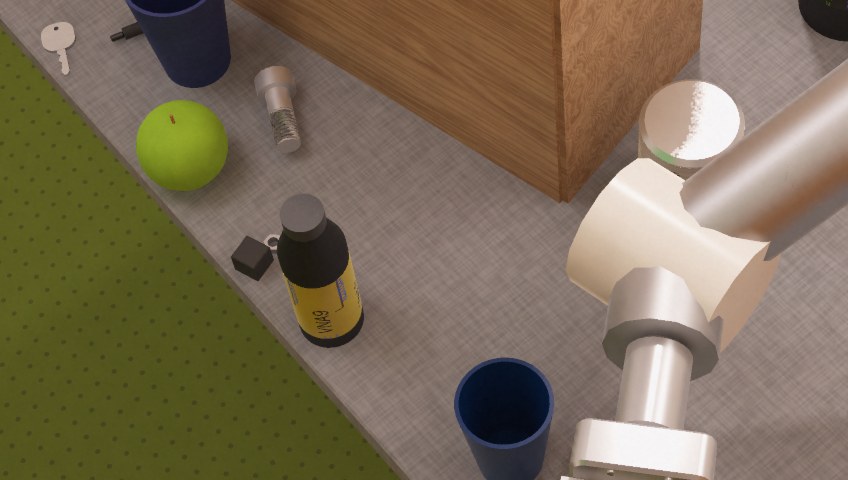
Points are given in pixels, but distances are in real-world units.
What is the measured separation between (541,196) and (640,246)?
26.0 centimetres

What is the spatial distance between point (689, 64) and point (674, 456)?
46.1 cm

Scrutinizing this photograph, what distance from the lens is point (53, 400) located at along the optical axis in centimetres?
244.0

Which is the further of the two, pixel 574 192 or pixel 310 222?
pixel 574 192

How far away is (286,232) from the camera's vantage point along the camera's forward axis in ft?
4.18

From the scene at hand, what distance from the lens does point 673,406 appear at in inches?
45.07

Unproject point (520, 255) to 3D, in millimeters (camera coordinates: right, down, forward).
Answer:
(72, 12, 1417)

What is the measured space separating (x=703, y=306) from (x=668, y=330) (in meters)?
0.03

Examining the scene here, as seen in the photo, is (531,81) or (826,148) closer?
(826,148)

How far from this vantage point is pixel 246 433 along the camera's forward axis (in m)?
2.39

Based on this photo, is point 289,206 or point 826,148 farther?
point 289,206

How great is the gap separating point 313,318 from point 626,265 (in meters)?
0.26

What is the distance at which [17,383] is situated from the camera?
96.72 inches

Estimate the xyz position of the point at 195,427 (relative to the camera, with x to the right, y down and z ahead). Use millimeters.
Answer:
(-289, 237, 2404)

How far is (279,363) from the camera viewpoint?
243.8cm

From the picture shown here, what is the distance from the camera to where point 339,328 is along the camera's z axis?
1.37 m

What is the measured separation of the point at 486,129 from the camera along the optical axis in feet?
4.67
